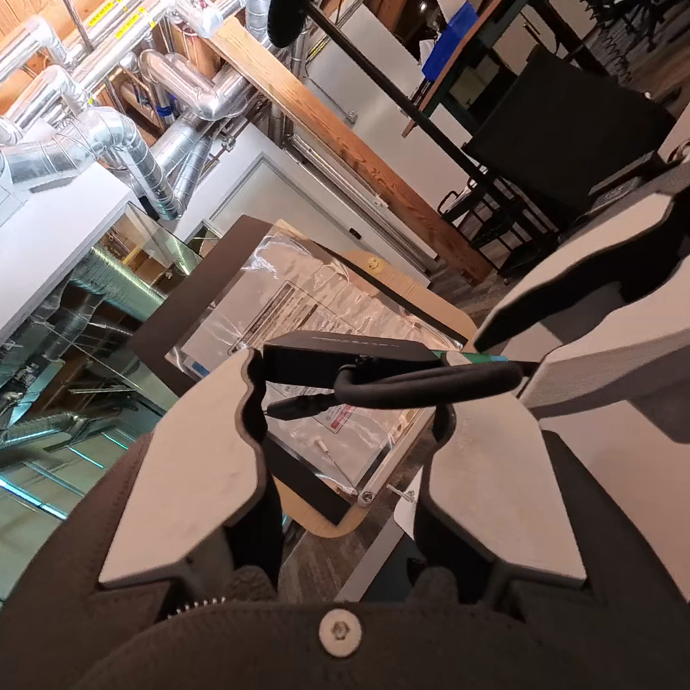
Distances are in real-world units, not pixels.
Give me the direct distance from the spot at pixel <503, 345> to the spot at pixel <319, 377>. 0.68 m
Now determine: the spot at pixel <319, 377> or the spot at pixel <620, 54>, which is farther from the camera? The spot at pixel <620, 54>
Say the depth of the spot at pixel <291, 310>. 0.50 m
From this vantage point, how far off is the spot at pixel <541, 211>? 2.60 m
